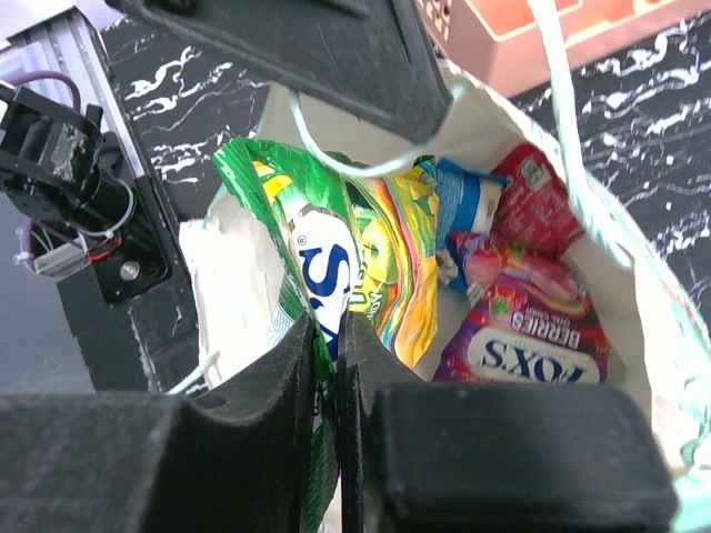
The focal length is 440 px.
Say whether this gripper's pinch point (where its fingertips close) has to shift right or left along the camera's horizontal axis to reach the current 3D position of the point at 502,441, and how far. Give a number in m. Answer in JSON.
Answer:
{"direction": "right", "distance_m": 0.019}

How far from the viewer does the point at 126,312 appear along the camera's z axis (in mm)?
420

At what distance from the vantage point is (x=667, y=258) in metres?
0.378

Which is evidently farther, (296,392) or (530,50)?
(530,50)

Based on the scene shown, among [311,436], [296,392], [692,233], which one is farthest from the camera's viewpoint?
[692,233]

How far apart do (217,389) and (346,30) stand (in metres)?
0.091

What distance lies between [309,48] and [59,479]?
4.34 inches

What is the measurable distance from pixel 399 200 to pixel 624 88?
0.407m

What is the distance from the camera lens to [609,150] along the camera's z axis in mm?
416

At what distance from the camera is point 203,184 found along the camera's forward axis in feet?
1.496

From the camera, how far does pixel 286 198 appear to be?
4.97 inches

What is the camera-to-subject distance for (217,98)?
1.611ft

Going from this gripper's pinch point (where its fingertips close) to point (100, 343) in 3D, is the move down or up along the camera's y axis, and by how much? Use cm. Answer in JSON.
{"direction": "down", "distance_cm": 5.3}

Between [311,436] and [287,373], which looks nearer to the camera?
[287,373]

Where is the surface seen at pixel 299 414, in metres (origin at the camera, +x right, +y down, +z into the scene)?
(-0.012, 0.029, 0.088)

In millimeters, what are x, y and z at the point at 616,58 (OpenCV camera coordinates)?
(269, -220, 448)

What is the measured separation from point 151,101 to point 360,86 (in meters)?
0.476

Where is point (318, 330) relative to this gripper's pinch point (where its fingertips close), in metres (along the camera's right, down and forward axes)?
(-0.003, 0.001, -0.022)

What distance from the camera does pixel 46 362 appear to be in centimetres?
41.3

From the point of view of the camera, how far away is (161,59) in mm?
522

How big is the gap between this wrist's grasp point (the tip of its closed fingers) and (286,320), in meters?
0.016

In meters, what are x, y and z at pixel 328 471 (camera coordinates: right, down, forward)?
(-0.008, 0.055, 0.118)

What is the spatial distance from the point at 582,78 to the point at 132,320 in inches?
20.11

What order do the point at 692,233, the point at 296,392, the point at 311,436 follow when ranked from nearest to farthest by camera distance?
1. the point at 296,392
2. the point at 311,436
3. the point at 692,233

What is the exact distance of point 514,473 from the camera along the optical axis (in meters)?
0.030

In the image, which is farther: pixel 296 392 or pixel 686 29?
pixel 686 29

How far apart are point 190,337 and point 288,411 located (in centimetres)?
36.4
